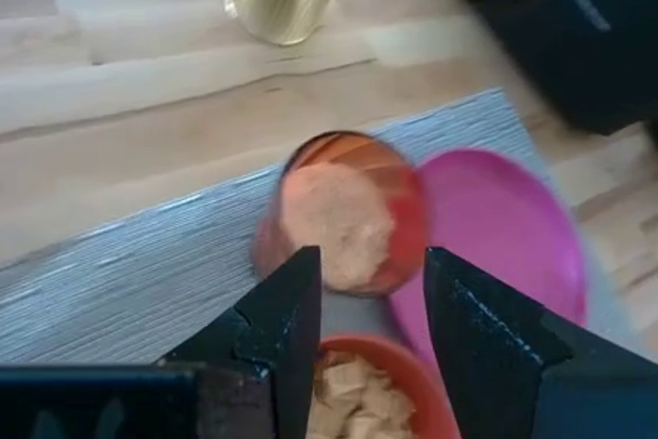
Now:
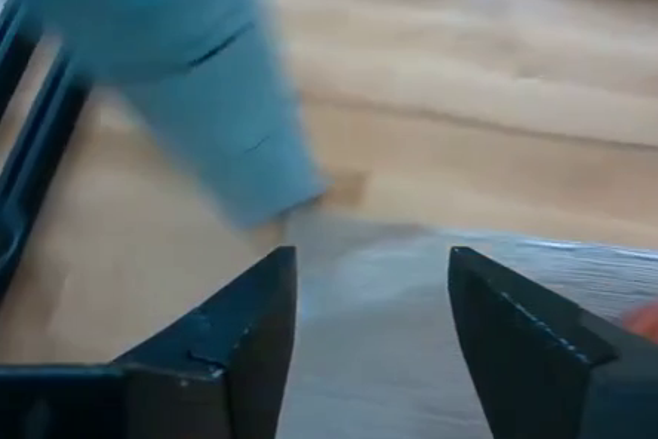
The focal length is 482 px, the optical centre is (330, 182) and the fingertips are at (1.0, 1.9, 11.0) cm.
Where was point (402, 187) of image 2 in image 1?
[21, 217]
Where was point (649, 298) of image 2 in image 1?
[267, 207]
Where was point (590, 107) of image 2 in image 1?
[170, 71]
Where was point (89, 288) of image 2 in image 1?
out of view
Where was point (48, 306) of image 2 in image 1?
out of view
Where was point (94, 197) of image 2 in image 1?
out of view
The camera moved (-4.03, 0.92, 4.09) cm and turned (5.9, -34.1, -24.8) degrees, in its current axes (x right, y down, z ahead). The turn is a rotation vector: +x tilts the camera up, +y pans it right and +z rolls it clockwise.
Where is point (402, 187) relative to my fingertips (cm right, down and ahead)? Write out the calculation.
Same point in image 1: (21, 217)
Lens distortion: small
With the camera's turn undone = (21, 217) rotated by (-5.9, 34.1, 24.8) degrees = (336, 202)
Disparity in x = 336 - 402 = -66 px
Pixels from centre = 336 - 330 = 6 px
Depth = (focal length · move right - pixels from centre · move ahead) / disparity = (482 · (-4.03) - 6 · 4.09) / (-66) = (-1942.46 - 24.54) / (-66) = -1967 / (-66) = 29.8 cm
Right of the camera = (x - centre x) · depth / focal length = (402 - 330) · 29.8 / 482 = 4.5 cm
Down from the camera = (y - centre y) · depth / focal length = (187 - 182) · 29.8 / 482 = 0.3 cm
Offset = (right, down, depth) - fingertips = (4.5, 0.3, 29.8) - (1.0, 1.9, 11.0) = (3.5, -1.6, 18.8) cm
Between the fingers? no
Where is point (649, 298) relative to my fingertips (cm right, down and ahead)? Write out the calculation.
Same point in image 1: (267, 207)
Lens distortion: small
With the camera's turn undone = (267, 207) rotated by (-5.9, 34.1, 24.8) degrees = (545, 298)
Disparity in x = 545 - 649 = -104 px
Pixels from centre = 545 - 330 = 215 px
Depth = (focal length · move right - pixels from centre · move ahead) / disparity = (482 · (-4.03) - 215 · 4.09) / (-104) = (-1942.46 - 879.35) / (-104) = -2821.81 / (-104) = 27.1 cm
Right of the camera ≈ 18.2 cm
Down from the camera ≈ 6.6 cm
Offset = (right, down, depth) - fingertips = (18.2, 6.6, 27.1) - (1.0, 1.9, 11.0) = (17.2, 4.7, 16.1) cm
Between the fingers? no
